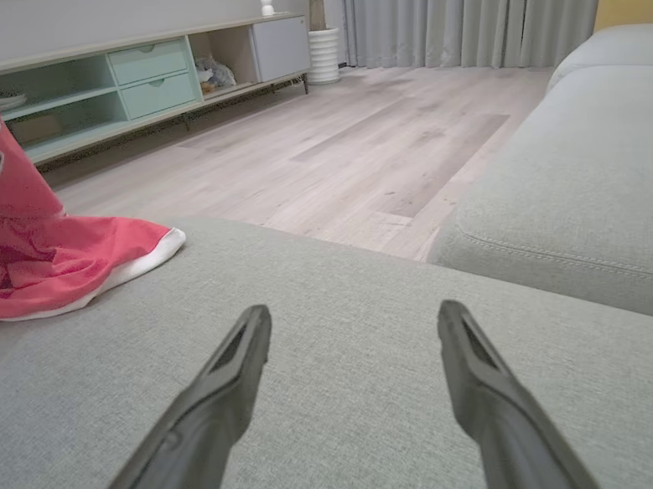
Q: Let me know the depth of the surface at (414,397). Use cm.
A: Roughly 24.0 cm.
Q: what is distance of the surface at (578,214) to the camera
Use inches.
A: Roughly 18.6 in.
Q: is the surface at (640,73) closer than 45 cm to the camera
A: Nope.
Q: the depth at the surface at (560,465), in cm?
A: Roughly 6.0 cm.
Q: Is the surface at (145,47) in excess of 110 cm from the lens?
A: Yep.
